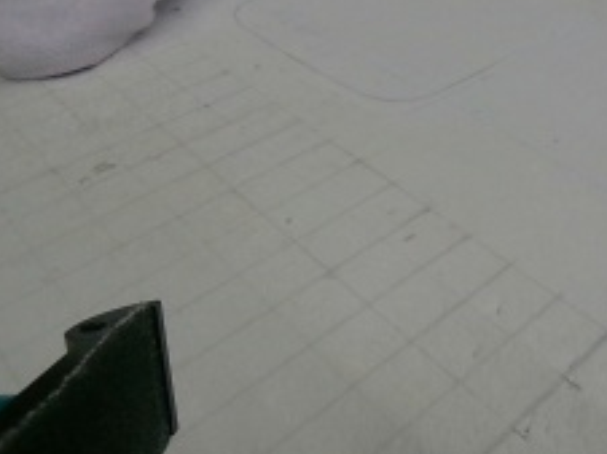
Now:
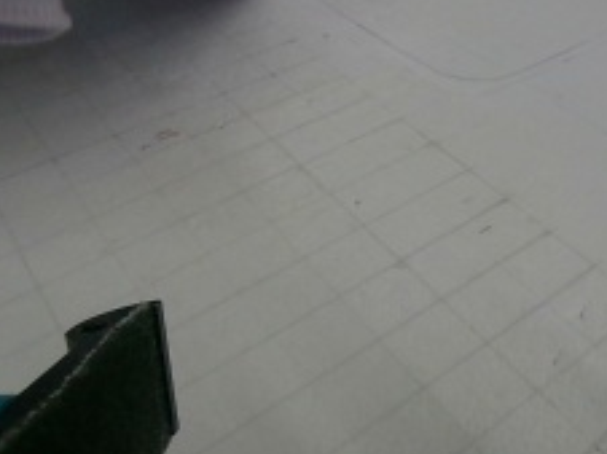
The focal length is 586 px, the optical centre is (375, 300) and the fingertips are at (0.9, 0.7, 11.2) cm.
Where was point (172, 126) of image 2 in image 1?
[109, 159]
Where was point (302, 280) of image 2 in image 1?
[237, 296]
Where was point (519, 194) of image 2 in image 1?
[440, 204]
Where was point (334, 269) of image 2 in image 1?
[267, 284]
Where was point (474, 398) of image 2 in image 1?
[399, 392]
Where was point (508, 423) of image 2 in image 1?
[432, 412]
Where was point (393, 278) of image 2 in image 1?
[323, 287]
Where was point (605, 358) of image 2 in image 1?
[521, 348]
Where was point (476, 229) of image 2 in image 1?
[401, 238]
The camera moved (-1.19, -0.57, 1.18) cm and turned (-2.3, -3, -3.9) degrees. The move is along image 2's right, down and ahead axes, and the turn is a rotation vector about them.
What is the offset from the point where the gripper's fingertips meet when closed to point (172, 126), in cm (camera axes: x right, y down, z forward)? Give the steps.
Same point in image 1: (109, 159)
Lens distortion: small
Without the rotation = (109, 159) rotated by (2.3, 3, 3.9) degrees = (153, 121)
Parallax in x = 153 − 172 = -19 px
Pixels from centre = 153 − 375 = -222 px
Depth = (focal length × move right − pixels from centre × move ahead) / parallax = (586 × (-1.19) − (-222) × 1.18) / (-19) = (-697.34 − (-261.96)) / (-19) = -435.38 / (-19) = 22.9 cm
Right of the camera = (x − centre x) × depth / focal length = (172 − 375) × 22.9 / 586 = -7.9 cm
Down from the camera = (y − centre y) × depth / focal length = (126 − 300) × 22.9 / 586 = -6.8 cm
From the fingertips = (right, down, depth) − fingertips = (-7.9, -6.8, 22.9) − (0.9, 0.7, 11.2) = (-8.8, -7.5, 11.7) cm
Is that point where the fingertips would close? no
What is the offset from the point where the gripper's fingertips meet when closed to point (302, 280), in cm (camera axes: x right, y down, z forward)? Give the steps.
Same point in image 1: (237, 296)
Lens distortion: small
Without the rotation = (237, 296) rotated by (2.3, 3, 3.9) degrees = (270, 264)
Parallax in x = 270 − 302 = -32 px
Pixels from centre = 270 − 375 = -105 px
Depth = (focal length × move right − pixels from centre × move ahead) / parallax = (586 × (-1.19) − (-105) × 1.18) / (-32) = (-697.34 − (-123.9)) / (-32) = -573.44 / (-32) = 17.9 cm
Right of the camera = (x − centre x) × depth / focal length = (302 − 375) × 17.9 / 586 = -2.2 cm
Down from the camera = (y − centre y) × depth / focal length = (280 − 300) × 17.9 / 586 = -0.6 cm
From the fingertips = (right, down, depth) − fingertips = (-2.2, -0.6, 17.9) − (0.9, 0.7, 11.2) = (-3.1, -1.3, 6.7) cm
Is that point where the fingertips would close? no
